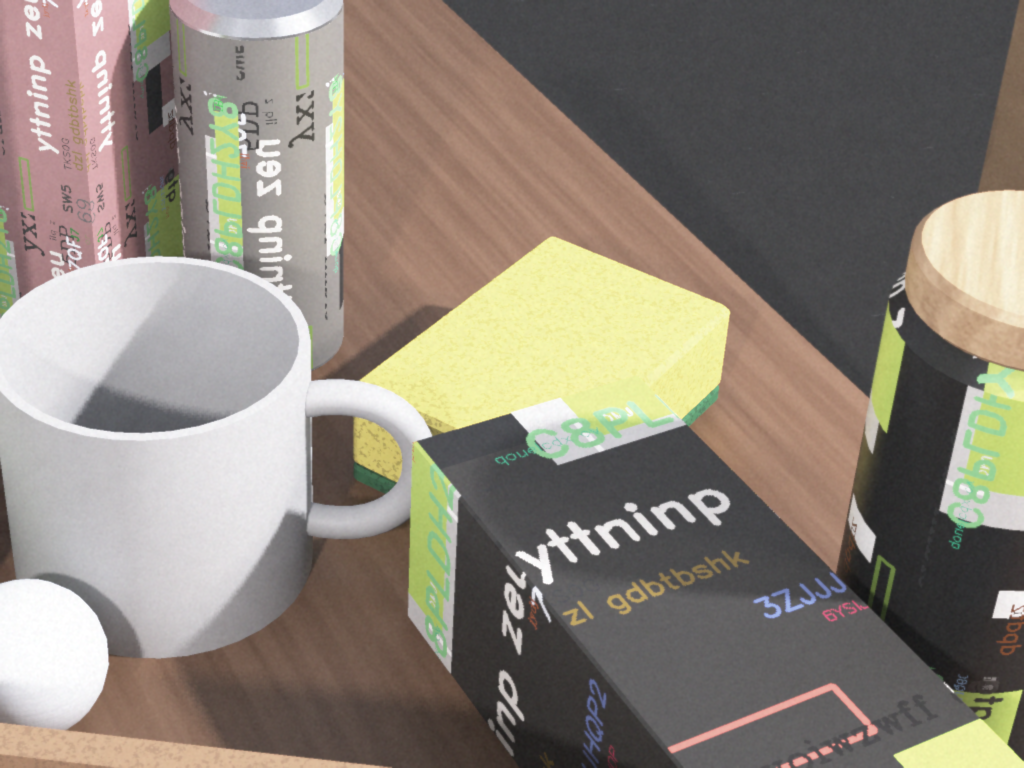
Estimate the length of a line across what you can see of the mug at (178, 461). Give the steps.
Real size ~ 11.5 cm
Edges: (9, 310), (307, 575)
Size in pixels = sqrt((307 - 9)**2 + (575 - 310)**2) = 399 px
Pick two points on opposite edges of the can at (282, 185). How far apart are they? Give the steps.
Real size ~ 5.2 cm
Edges: (180, 186), (343, 185)
Size in pixels = sqrt((343 - 180)**2 + (186 - 185)**2) = 163 px
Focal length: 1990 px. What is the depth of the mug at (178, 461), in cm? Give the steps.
Distance = focal length * real size / size in pixels = 1990 * 11.5 / 399 = 57.4 cm
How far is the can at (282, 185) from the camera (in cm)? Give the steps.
Distance = focal length * real size / size in pixels = 1990 * 5.2 / 163 = 63.5 cm
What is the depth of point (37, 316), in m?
0.572
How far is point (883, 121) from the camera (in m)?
2.819
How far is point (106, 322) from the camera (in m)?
0.592
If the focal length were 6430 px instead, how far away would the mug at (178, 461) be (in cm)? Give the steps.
Distance = focal length * real size / size in pixels = 6430 * 11.5 / 399 = 185.3 cm
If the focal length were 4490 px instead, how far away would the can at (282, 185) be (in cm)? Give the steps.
Distance = focal length * real size / size in pixels = 4490 * 5.2 / 163 = 143.2 cm
